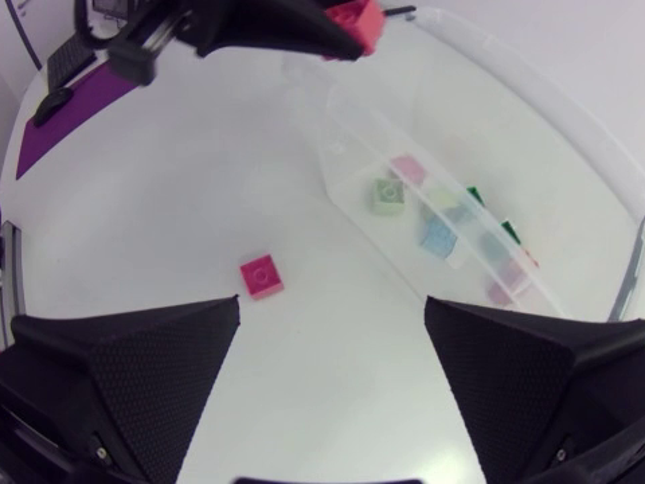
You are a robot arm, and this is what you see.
From the viewpoint of this photo, point column 480, row 315 is seven centimetres away.
Given the held brick at column 355, row 24 and the stray brick at column 260, row 274, the farther one from the lens is the stray brick.
Point column 524, row 45 lies at roughly thirty-six centimetres from the camera.
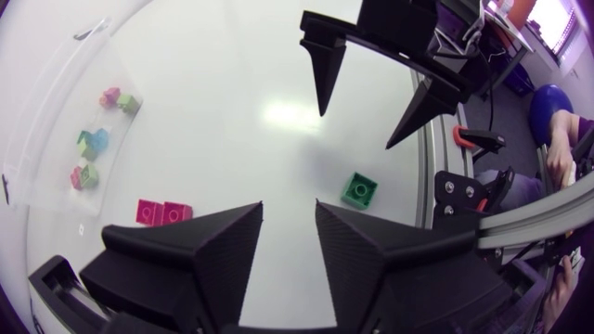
From the viewpoint of this photo, the pink brick at column 173, row 213 is twenty-two centimetres away.
Given point column 148, row 144 and point column 430, row 18, the farther one from the lens is point column 148, row 144.
Point column 407, row 32 lies at roughly nine centimetres from the camera.
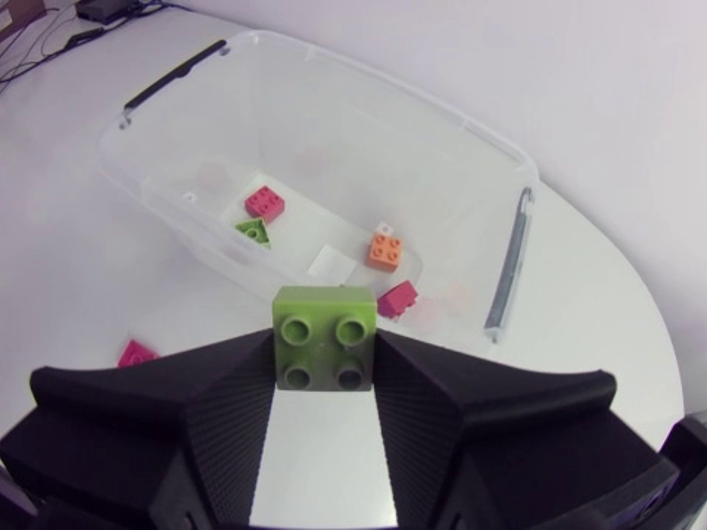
From the viewpoint of this photo, the light green brick at column 323, row 339 is nine centimetres away.
Given the container at column 357, row 77 and point column 252, row 415, the farther one from the lens is the container at column 357, row 77.
Point column 262, row 514 lies at roughly twenty-four centimetres from the camera.
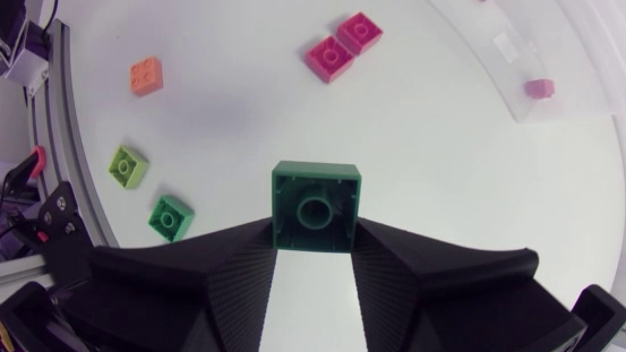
From the viewpoint of this photo, point column 459, row 82 is twenty-four centimetres away.
Point column 406, row 142 lies at roughly twenty-three centimetres from the camera.
